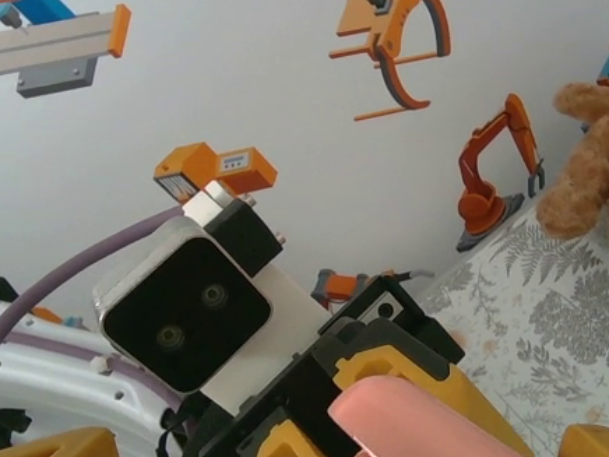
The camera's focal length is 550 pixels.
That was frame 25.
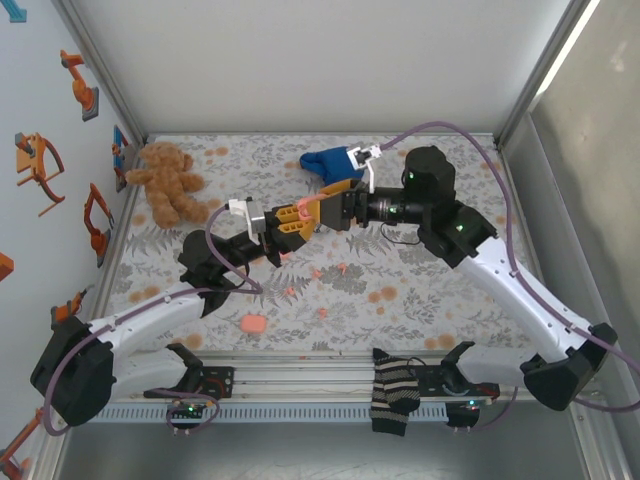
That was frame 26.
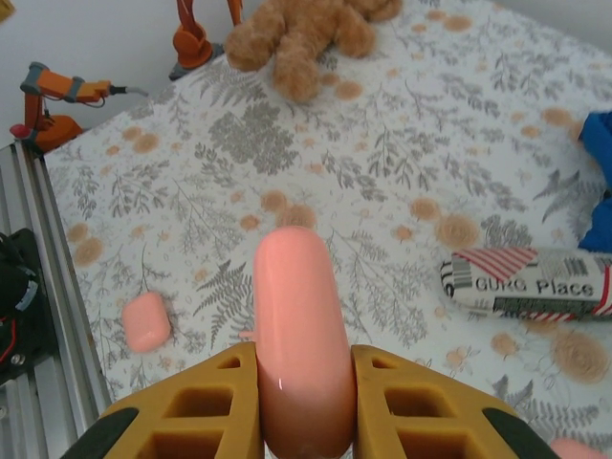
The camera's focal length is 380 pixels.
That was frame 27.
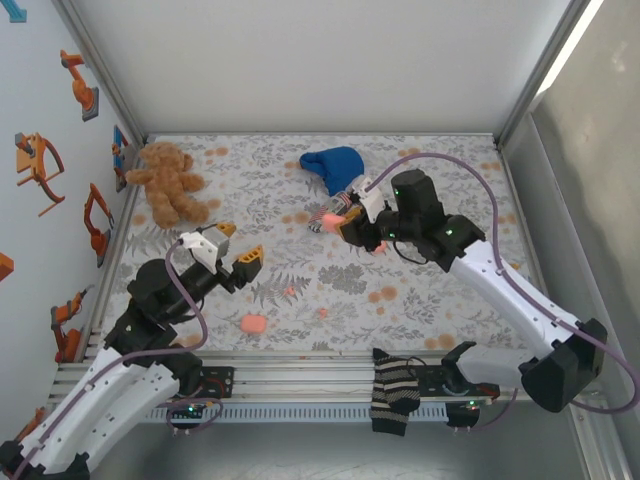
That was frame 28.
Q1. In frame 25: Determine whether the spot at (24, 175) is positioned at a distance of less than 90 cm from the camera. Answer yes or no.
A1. yes

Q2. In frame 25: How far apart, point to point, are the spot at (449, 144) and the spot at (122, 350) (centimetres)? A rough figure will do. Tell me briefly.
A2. 65 cm

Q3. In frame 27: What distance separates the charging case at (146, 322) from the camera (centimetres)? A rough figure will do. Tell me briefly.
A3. About 38 cm.

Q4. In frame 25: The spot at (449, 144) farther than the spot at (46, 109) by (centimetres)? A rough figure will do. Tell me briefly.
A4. 12 cm, approximately.

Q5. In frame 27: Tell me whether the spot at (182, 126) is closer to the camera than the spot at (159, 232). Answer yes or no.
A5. no

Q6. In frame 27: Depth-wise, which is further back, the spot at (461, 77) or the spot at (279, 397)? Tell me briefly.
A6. It's the spot at (461, 77).

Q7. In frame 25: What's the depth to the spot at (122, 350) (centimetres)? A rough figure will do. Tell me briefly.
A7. Roughly 16 cm from the viewpoint.

